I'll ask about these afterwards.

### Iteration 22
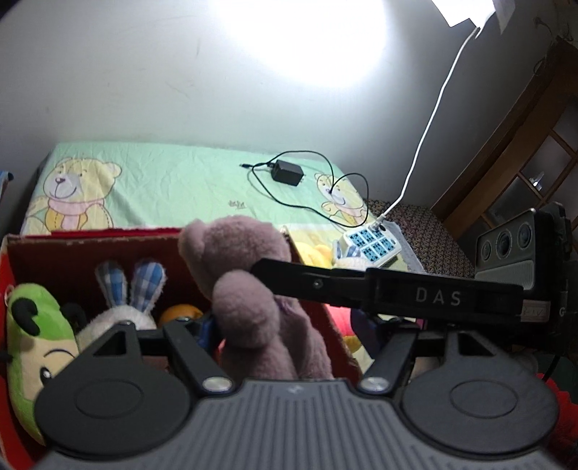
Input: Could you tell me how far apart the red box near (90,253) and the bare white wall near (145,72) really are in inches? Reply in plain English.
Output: It's about 15.4 inches.

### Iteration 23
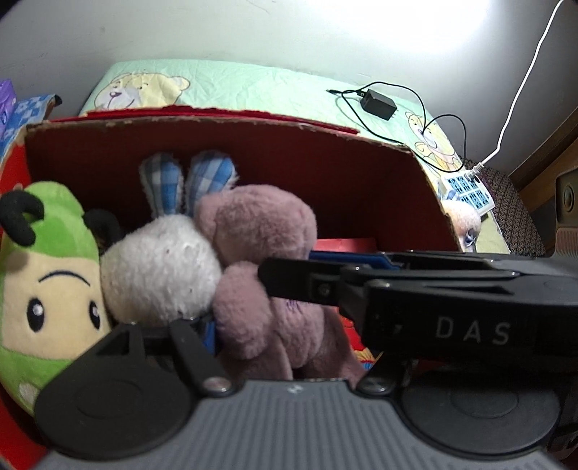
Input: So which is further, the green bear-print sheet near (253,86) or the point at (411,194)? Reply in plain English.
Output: The green bear-print sheet near (253,86).

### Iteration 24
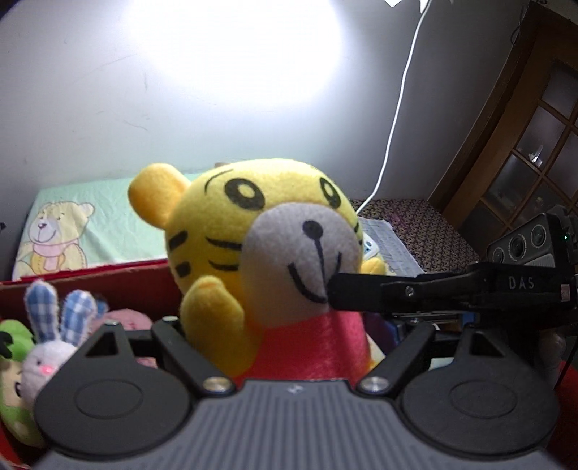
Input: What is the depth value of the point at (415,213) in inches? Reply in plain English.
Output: It's about 44.9 inches away.
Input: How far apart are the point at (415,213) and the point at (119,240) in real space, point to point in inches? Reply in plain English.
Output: My estimate is 44.6 inches.
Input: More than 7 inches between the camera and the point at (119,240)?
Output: yes
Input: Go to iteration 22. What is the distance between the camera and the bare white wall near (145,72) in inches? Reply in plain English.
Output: 14.5 inches or so.

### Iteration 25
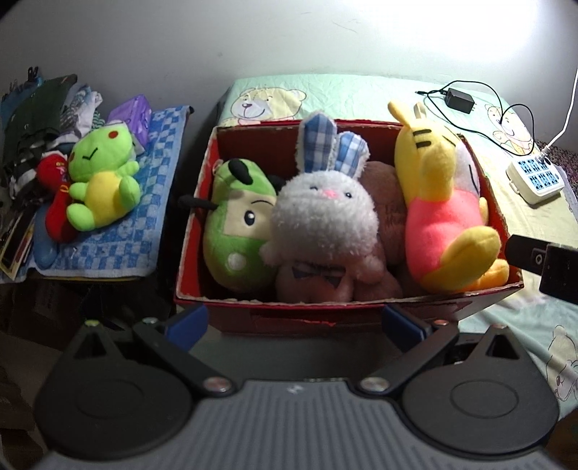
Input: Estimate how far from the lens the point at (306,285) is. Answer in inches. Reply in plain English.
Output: The camera is 8.2 inches from the point at (306,285).
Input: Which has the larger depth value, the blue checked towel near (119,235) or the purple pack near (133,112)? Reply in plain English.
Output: That's the purple pack.

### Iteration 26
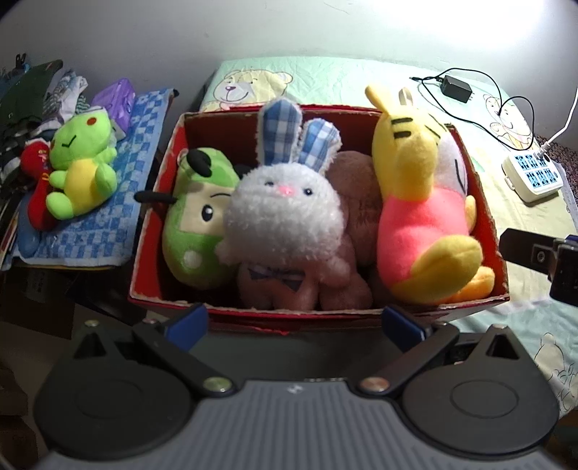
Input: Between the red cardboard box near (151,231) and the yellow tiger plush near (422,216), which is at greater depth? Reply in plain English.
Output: The red cardboard box is further.
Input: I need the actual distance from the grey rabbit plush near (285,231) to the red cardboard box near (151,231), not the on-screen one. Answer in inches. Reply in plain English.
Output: Approximately 4.5 inches.
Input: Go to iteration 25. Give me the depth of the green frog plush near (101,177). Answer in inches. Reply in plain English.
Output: Maybe 13.2 inches.
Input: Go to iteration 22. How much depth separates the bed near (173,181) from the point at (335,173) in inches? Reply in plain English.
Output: Roughly 12.2 inches farther from the camera.
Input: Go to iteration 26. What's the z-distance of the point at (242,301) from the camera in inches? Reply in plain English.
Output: Its depth is about 8.6 inches.
